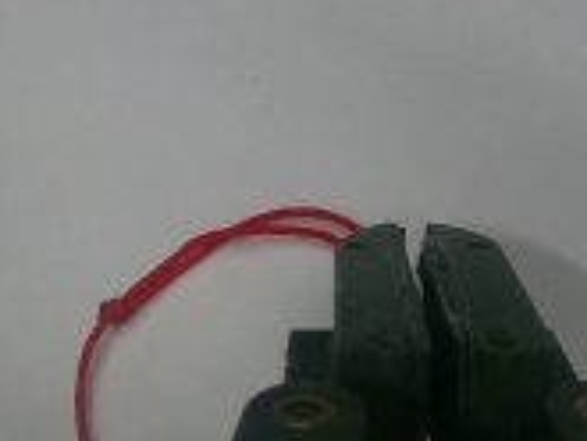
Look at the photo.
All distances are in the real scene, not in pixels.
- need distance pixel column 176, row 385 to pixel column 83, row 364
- 0.017 m
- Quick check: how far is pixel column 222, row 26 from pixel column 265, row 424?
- 0.088 m
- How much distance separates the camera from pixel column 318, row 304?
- 0.112 m
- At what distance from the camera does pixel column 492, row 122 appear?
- 0.116 m
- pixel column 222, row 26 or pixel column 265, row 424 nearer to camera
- Pixel column 265, row 424
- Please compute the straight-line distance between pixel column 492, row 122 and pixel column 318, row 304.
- 0.038 m
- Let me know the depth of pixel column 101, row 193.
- 0.134 m
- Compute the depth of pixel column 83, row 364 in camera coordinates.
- 0.124 m
